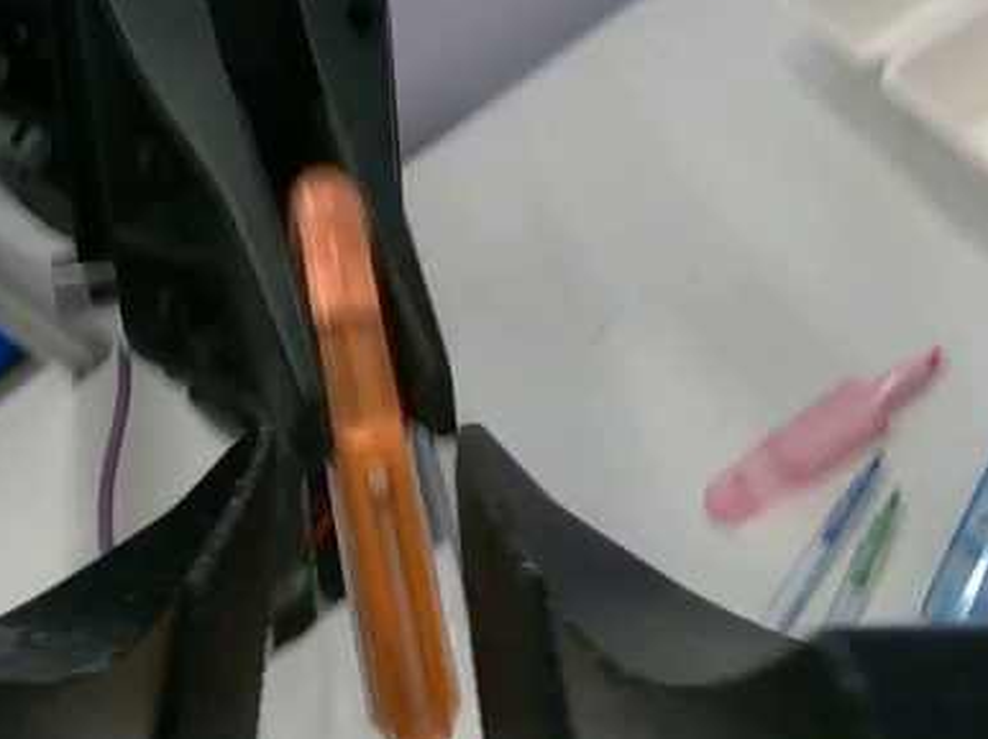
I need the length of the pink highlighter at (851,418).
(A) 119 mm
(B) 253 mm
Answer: (A)
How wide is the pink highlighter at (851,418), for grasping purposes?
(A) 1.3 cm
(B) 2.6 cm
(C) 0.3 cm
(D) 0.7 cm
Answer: (B)
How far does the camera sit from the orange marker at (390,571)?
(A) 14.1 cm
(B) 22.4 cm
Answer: (A)
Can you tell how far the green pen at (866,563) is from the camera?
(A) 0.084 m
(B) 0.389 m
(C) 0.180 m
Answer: (B)
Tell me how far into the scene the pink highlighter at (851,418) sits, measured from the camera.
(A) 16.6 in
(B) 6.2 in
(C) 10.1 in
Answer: (A)
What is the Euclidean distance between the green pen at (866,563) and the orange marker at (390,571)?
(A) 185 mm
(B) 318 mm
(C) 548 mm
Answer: (B)
